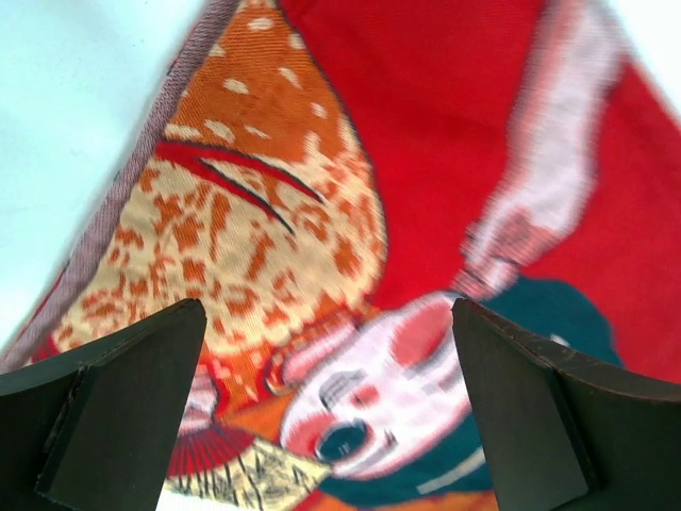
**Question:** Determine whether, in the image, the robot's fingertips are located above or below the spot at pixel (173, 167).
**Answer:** Below

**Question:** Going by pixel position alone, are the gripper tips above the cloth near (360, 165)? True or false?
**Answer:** False

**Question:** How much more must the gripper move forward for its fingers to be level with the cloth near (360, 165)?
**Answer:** 7 cm

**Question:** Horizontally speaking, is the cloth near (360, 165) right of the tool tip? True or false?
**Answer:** True

